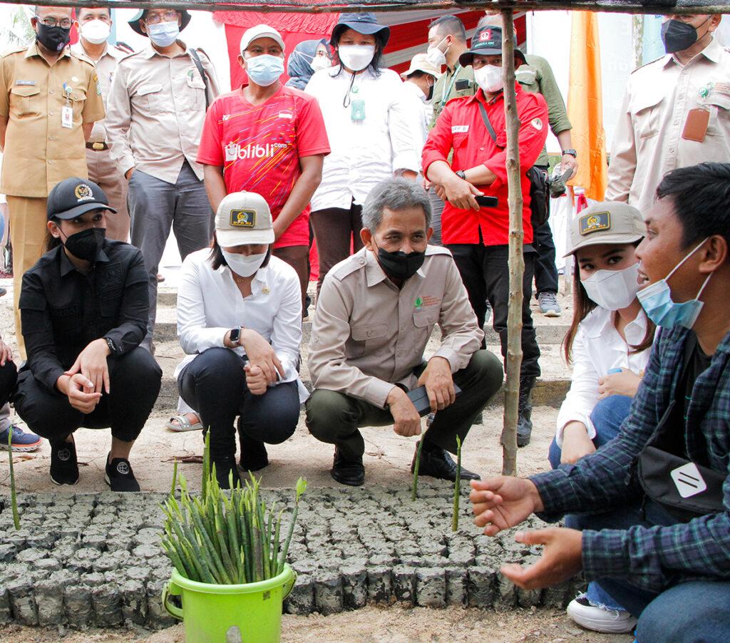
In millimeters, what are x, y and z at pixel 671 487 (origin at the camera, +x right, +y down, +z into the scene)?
(723, 392, 2010)

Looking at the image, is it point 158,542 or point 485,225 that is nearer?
point 158,542

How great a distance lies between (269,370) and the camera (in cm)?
369

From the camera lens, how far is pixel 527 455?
4379mm

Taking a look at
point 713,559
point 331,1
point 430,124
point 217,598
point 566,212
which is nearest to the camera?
point 713,559

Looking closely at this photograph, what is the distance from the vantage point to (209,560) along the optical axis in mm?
2162

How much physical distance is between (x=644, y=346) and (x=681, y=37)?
1.82 meters

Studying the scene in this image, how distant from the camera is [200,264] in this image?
3.92 metres

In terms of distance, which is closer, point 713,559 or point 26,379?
point 713,559

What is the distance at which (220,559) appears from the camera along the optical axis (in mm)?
2199

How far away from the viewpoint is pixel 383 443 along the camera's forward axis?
4.69 metres

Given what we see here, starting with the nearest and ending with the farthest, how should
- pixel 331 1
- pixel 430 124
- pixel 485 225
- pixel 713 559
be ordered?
pixel 713 559, pixel 331 1, pixel 485 225, pixel 430 124

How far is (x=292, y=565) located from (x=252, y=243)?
5.05 ft

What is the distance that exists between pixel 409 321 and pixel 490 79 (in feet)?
4.78

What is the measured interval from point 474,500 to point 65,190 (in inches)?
96.3

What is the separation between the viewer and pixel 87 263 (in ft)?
12.5

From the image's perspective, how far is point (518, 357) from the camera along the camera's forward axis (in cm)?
348

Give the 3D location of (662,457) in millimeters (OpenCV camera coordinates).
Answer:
(715, 326, 2049)

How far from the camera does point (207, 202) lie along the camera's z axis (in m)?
5.24

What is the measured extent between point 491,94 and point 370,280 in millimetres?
1429

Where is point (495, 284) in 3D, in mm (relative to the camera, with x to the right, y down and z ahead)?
(677, -195, 4441)

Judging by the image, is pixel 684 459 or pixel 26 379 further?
pixel 26 379

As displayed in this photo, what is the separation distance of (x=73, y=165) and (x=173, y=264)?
8.82 ft
